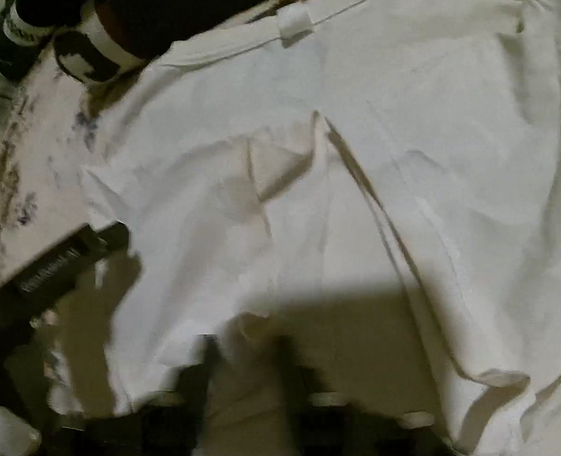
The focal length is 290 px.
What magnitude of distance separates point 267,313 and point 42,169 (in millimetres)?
348

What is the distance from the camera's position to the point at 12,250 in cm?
30.4

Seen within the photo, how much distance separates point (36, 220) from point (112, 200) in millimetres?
192

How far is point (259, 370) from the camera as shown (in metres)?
0.111

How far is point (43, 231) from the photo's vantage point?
0.231 m

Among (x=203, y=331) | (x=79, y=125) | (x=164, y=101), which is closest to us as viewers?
(x=203, y=331)

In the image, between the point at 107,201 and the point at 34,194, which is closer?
the point at 107,201

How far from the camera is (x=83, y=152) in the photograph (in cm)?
20.4

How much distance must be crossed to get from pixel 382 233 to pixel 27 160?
50.6 cm

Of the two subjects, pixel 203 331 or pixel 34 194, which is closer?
pixel 203 331

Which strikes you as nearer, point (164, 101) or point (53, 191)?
point (164, 101)

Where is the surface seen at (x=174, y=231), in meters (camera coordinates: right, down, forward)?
(-0.053, 0.001, 0.137)

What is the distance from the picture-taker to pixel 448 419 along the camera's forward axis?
0.078 metres

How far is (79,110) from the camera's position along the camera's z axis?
0.232 metres

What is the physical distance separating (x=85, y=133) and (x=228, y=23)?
0.530 feet

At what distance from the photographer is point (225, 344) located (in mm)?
118

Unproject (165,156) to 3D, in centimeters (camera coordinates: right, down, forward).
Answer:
(-6.4, -4.2, 15.1)

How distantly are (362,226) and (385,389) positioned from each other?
0.208ft

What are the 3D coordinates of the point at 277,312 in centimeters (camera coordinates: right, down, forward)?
(-0.1, 3.4, 11.3)

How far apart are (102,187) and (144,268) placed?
3.21 inches

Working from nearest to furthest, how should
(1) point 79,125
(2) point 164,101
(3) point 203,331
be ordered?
1. (3) point 203,331
2. (2) point 164,101
3. (1) point 79,125

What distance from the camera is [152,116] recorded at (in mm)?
160

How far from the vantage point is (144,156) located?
6.29 inches
